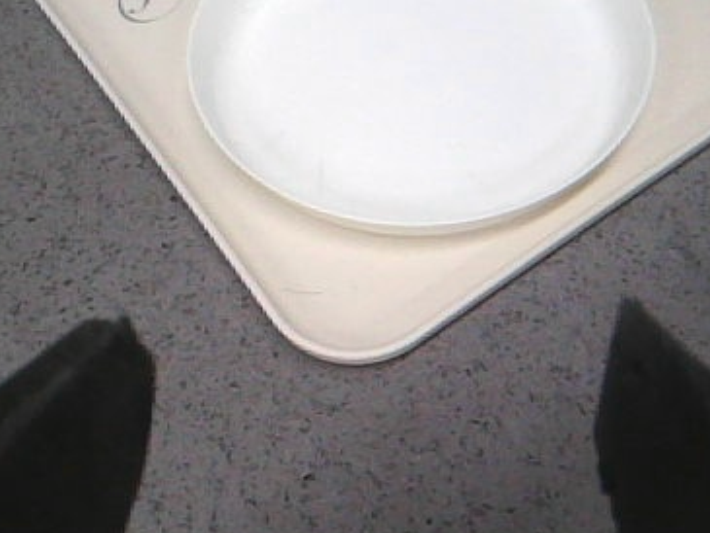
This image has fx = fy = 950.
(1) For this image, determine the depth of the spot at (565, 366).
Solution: Estimated at 12.5 in.
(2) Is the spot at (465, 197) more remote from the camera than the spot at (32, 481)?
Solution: yes
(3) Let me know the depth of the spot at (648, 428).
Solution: Depth: 4.1 in.
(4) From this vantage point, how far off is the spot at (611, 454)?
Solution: Looks like 4.5 in.
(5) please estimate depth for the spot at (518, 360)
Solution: Around 12.5 in.
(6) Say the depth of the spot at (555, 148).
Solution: Estimated at 13.9 in.
